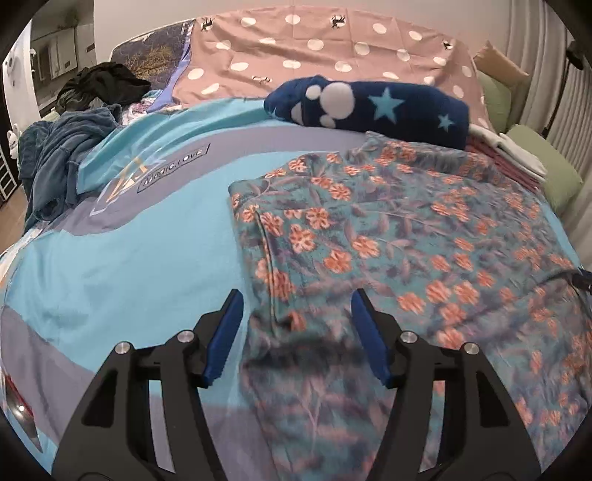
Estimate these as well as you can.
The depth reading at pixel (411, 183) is 21.9 cm.
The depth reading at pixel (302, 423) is 7.8 cm.
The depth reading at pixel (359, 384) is 9.2 cm.
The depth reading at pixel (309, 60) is 69.6 cm.
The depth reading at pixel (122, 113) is 57.5 cm.
